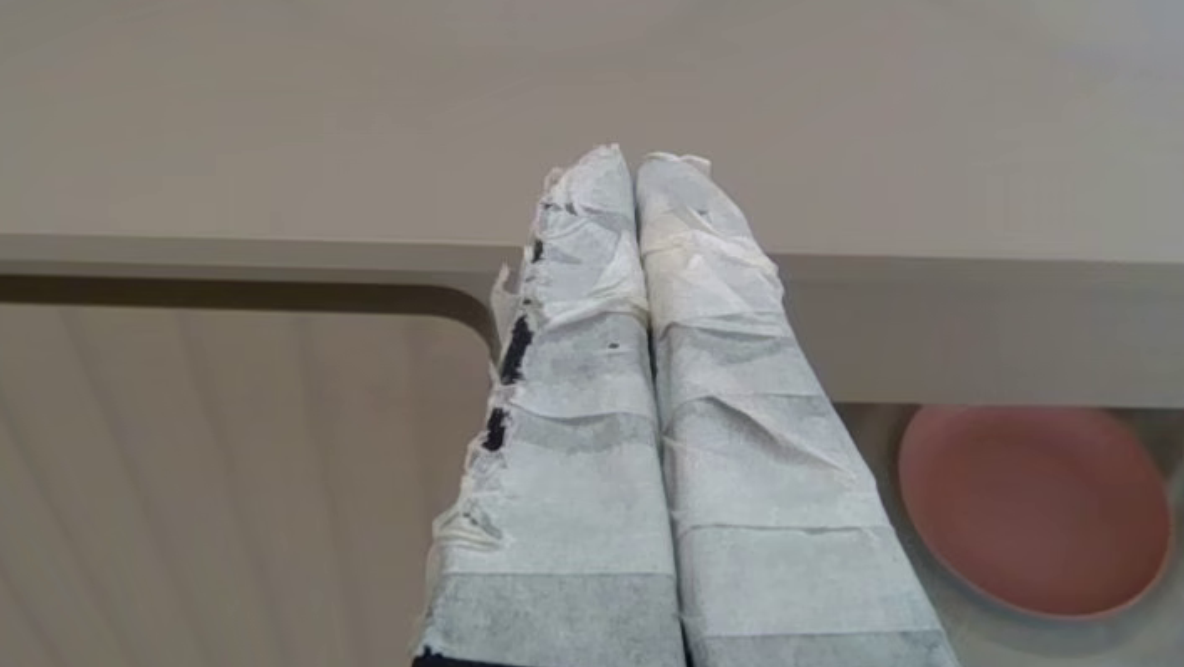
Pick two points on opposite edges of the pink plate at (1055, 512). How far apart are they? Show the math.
True span: about 19.1 cm
Edges: (906, 512), (1169, 512)
Span in the image = 1169 - 906 = 263 px
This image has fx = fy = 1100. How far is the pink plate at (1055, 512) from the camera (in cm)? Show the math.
Distance = focal length * true span / span in the image = 1100 * 19.1 / 263 = 79.9 cm
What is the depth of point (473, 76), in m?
0.468
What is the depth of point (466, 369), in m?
0.431
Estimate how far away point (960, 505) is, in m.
0.805
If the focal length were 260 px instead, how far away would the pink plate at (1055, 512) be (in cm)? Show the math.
Distance = focal length * true span / span in the image = 260 * 19.1 / 263 = 18.9 cm
